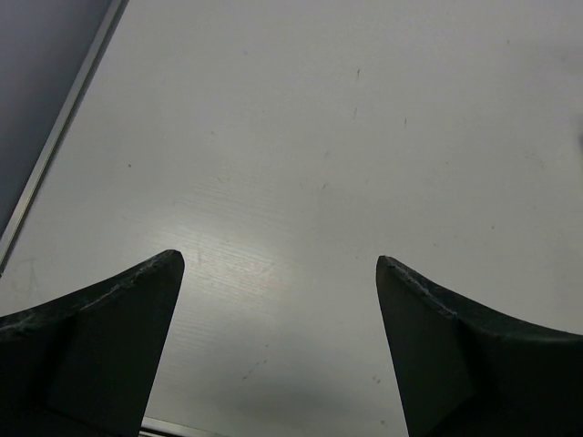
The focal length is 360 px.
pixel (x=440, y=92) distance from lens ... 45.0 centimetres
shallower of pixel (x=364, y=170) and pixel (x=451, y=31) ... pixel (x=364, y=170)
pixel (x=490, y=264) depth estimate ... 40.3 centimetres
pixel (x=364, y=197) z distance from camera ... 40.5 centimetres
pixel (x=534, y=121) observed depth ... 45.5 centimetres
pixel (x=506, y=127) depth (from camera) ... 44.8 centimetres
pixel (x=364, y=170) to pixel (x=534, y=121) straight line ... 24.2 centimetres
